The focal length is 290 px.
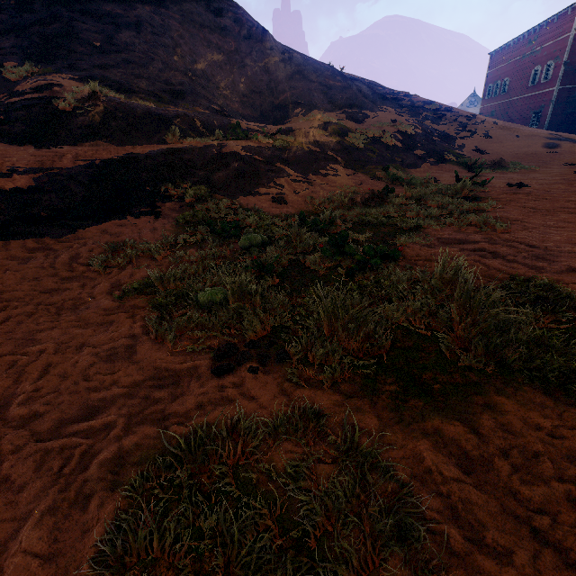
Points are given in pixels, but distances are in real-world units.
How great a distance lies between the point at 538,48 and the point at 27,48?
42.7m

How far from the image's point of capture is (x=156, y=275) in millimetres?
3514

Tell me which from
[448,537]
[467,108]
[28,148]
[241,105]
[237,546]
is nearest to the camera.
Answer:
[237,546]

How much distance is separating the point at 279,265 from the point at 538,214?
555 cm

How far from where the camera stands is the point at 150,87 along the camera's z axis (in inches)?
439

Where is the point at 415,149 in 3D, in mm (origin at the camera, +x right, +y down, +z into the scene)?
(6377, -6918, 14422)

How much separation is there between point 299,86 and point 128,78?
1075 cm

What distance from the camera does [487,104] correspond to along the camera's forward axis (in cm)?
3906

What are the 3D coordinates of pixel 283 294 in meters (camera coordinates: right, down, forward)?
(-0.04, 0.07, 3.11)

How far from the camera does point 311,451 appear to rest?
1547 millimetres

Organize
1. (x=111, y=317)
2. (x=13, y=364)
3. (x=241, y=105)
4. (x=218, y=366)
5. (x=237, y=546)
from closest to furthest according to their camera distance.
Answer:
(x=237, y=546), (x=218, y=366), (x=13, y=364), (x=111, y=317), (x=241, y=105)

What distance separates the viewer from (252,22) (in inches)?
700

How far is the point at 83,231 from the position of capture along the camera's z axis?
213 inches

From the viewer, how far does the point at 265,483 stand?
1.47 metres

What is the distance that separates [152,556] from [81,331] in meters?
2.36

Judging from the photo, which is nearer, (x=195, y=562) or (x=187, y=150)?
(x=195, y=562)

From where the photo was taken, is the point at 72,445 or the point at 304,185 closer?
the point at 72,445

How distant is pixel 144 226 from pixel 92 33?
455 inches

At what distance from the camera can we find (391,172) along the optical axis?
36.1 feet

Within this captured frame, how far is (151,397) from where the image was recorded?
2.04m

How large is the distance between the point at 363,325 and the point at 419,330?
56 centimetres

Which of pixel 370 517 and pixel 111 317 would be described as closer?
pixel 370 517

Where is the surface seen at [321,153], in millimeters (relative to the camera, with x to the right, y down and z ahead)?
(1239, -4938, 10570)
